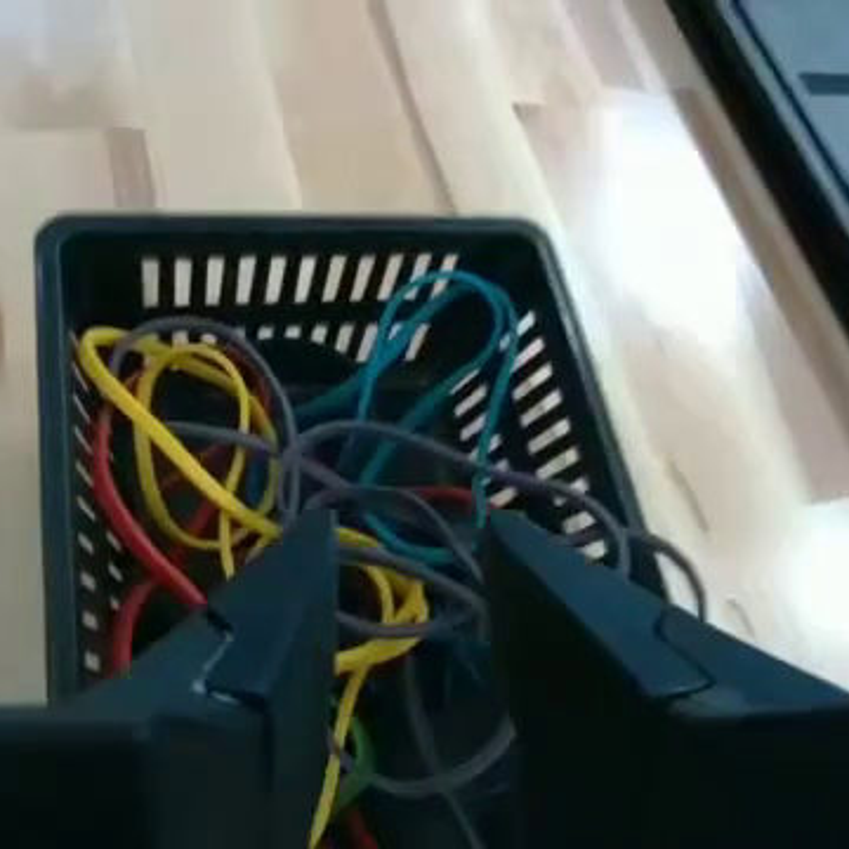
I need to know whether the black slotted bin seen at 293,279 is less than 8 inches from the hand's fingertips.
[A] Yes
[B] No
A
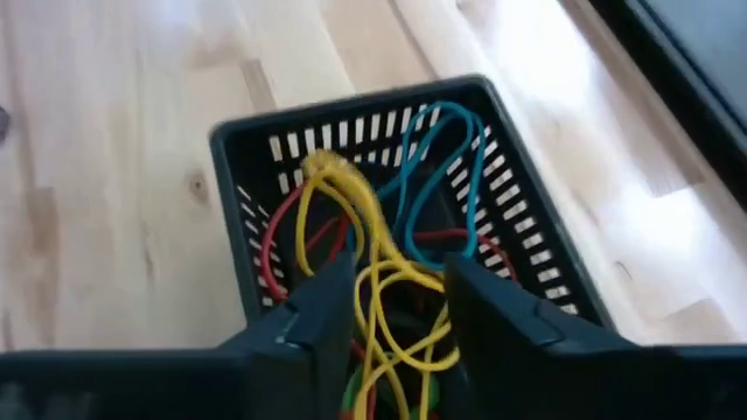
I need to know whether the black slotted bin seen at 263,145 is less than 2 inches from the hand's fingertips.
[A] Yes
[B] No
B
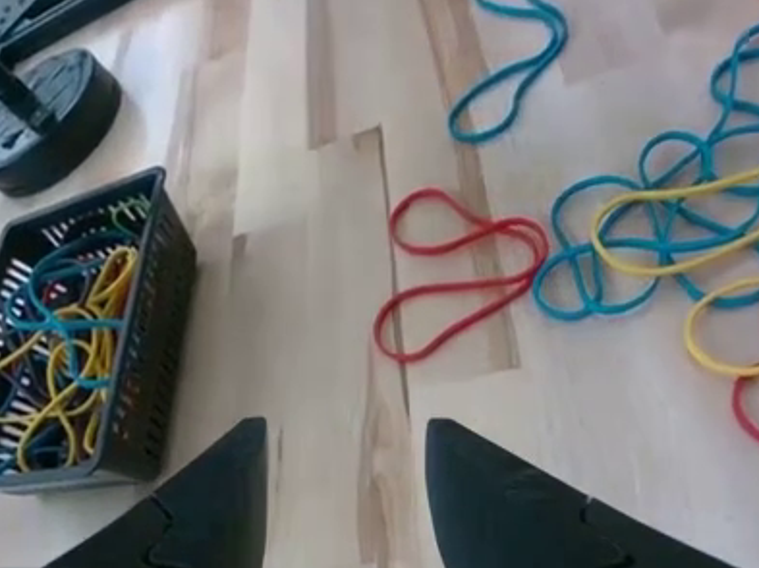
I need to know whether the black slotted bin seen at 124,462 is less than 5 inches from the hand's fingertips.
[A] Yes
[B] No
B
